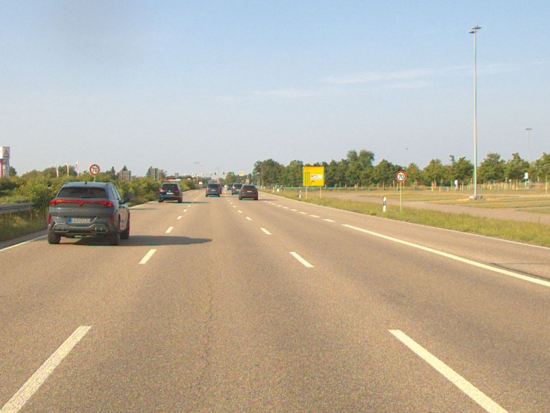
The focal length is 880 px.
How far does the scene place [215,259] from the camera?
61.9 ft

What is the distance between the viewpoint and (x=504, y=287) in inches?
558

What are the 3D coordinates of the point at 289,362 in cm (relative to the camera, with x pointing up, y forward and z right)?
(-131, 781, 12)

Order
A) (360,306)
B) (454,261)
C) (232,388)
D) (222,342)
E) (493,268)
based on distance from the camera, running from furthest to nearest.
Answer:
(454,261)
(493,268)
(360,306)
(222,342)
(232,388)

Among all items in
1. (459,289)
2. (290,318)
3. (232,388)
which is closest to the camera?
(232,388)

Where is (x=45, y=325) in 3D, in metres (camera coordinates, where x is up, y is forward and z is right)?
(-1.26, 9.66, -2.54)

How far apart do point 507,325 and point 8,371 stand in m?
5.60

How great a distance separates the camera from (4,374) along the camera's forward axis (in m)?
7.11

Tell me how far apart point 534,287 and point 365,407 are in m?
8.81

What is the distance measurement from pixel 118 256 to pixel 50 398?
42.2 feet

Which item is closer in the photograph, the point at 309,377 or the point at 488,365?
the point at 309,377

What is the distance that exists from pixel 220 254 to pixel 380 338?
37.2ft

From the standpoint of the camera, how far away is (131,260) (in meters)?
18.3

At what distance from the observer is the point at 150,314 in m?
10.6

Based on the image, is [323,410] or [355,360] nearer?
[323,410]

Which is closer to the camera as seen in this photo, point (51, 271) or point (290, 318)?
point (290, 318)

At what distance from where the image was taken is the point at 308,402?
6279 mm

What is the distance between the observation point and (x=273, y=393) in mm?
6624

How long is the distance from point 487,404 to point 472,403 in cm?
11

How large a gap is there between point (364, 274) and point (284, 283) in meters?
2.27

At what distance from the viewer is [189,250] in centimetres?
2128

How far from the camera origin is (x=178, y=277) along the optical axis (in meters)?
14.9

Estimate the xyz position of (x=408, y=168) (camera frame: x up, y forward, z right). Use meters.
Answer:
(2.08, 49.95, 7.56)
